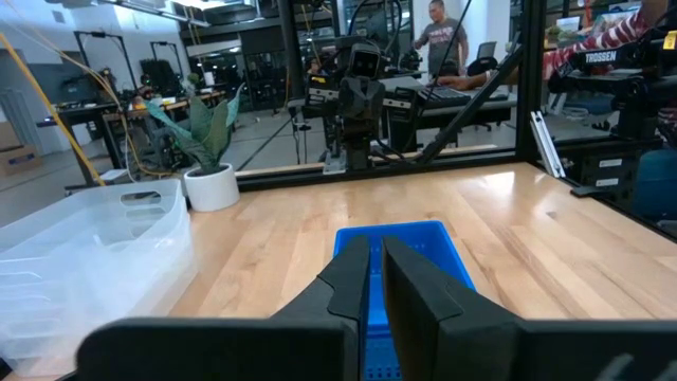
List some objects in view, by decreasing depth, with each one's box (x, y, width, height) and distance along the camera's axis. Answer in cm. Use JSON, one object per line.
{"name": "cardboard box", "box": [0, 145, 41, 32], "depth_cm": 474.4}
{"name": "cardboard box", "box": [0, 122, 21, 28], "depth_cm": 468.9}
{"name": "white plant pot", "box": [184, 164, 55, 48], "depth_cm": 67.4}
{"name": "green potted plant", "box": [146, 96, 93, 116], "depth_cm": 66.4}
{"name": "blue plastic basket", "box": [333, 221, 142, 159], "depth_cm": 36.7}
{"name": "clear plastic bin", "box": [0, 180, 197, 197], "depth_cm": 28.2}

